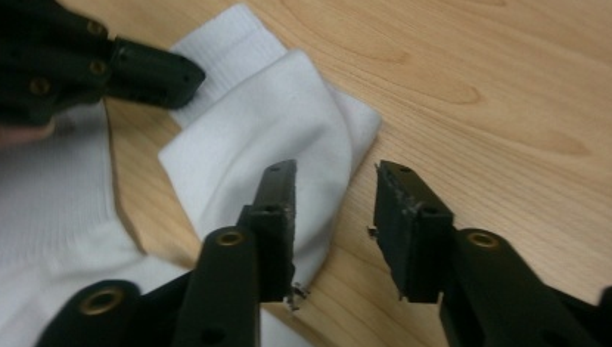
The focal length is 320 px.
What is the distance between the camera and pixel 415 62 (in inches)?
6.65

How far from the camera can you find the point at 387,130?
0.157m

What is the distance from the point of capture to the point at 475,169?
14.6 cm

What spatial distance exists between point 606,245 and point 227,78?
0.601ft

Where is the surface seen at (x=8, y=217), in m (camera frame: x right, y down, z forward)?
(-0.146, 0.022, 0.155)

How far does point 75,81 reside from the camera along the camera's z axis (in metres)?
0.115

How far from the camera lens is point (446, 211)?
7.3 centimetres

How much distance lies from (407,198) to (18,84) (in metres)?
0.126

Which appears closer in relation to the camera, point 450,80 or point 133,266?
point 133,266

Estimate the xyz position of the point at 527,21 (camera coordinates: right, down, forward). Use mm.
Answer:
(119, -82, 172)

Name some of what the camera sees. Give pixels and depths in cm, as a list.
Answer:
- folded sock (275, 130): 11.7 cm

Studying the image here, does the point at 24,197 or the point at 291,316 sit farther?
the point at 24,197

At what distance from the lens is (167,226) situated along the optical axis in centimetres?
14.9

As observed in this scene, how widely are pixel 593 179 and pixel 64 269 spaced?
0.783ft

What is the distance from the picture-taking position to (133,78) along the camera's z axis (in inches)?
5.39

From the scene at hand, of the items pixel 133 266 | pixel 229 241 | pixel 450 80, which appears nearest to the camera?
pixel 229 241

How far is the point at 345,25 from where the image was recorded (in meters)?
0.181
